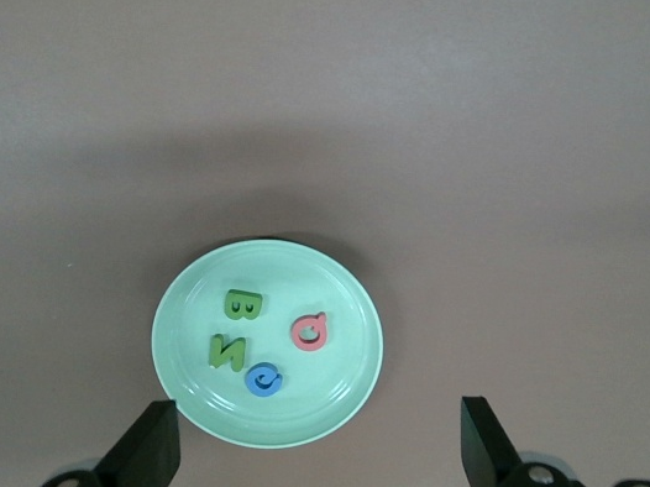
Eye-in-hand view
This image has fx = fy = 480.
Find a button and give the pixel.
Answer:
I don't see the button anywhere in the frame.
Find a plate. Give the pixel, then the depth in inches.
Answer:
column 194, row 367, 17 inches
